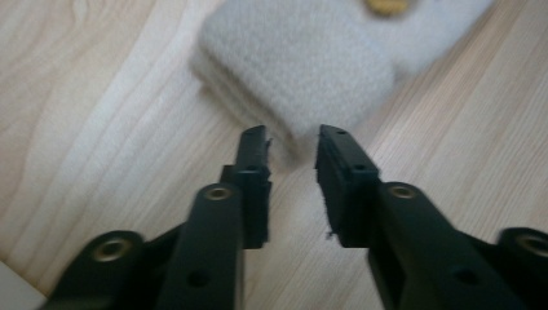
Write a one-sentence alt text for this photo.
A black two-fingered gripper reaches toward a soft, pale item on a light wood-grain surface.
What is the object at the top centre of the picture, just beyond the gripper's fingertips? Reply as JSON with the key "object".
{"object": "folded piece of soft, pale grey fabric"}
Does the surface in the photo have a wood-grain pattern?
Yes, the surface has a light wood-grain pattern.
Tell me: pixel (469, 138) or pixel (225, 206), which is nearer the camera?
Pixel (225, 206) is the nearer one.
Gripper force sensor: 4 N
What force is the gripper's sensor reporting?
The gripper's force sensor is reporting 4 N.
